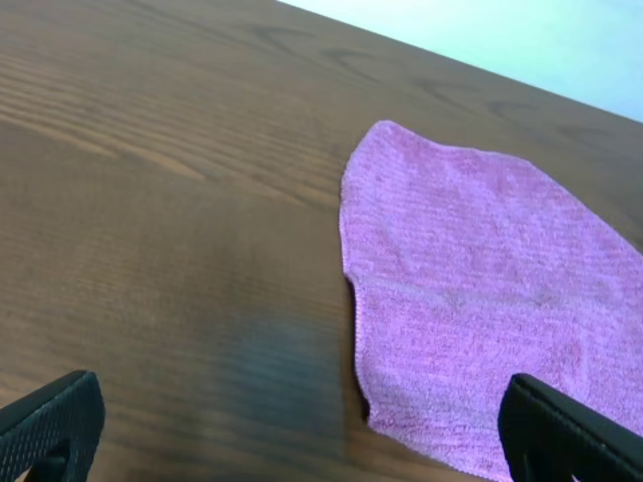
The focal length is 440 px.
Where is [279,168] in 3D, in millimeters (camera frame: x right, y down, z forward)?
(-33, -56, 336)

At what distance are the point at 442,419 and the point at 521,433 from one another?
0.166 m

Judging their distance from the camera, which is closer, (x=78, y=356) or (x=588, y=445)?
(x=588, y=445)

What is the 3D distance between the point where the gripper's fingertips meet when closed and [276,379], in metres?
0.140

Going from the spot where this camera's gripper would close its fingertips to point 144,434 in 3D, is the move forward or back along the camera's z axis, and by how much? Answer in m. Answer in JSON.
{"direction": "forward", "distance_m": 0.096}

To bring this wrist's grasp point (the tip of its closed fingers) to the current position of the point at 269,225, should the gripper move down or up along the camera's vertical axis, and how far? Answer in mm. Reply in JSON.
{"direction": "up", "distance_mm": 44}

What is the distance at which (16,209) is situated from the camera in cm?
23.9

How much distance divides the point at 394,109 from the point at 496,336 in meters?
0.259

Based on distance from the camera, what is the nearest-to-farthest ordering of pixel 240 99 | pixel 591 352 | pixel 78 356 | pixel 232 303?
pixel 78 356, pixel 232 303, pixel 591 352, pixel 240 99

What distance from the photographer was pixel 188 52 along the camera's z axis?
0.398 m

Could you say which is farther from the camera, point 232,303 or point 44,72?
point 44,72

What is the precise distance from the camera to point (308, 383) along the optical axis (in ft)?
0.763

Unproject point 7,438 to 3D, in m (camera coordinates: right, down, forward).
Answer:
(-0.049, 0.031, 0.064)

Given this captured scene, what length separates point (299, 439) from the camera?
0.698 feet

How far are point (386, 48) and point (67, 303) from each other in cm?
48.1

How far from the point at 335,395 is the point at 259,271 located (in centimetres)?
8.7

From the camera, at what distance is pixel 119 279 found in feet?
0.767

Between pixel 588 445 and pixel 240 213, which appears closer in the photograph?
pixel 588 445

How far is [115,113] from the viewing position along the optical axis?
0.315 metres

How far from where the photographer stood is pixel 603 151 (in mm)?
558

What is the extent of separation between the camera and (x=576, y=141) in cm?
55.2

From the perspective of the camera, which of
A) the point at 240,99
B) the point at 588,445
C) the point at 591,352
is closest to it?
the point at 588,445

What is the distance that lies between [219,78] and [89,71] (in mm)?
107

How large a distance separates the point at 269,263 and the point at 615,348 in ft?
0.867

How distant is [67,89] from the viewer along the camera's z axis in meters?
0.315

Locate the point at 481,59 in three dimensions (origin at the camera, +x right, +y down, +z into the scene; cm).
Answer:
(22.3, -25.4, 62.0)

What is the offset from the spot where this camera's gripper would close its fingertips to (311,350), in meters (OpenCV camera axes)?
(0.000, 0.028, 0.151)
